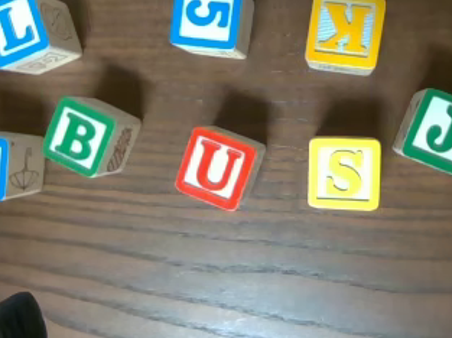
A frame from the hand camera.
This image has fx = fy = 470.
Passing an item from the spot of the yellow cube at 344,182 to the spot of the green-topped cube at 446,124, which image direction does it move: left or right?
Right.

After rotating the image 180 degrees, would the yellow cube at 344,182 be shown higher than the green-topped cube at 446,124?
Yes.

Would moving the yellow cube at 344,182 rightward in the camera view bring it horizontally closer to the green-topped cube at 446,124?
Yes.

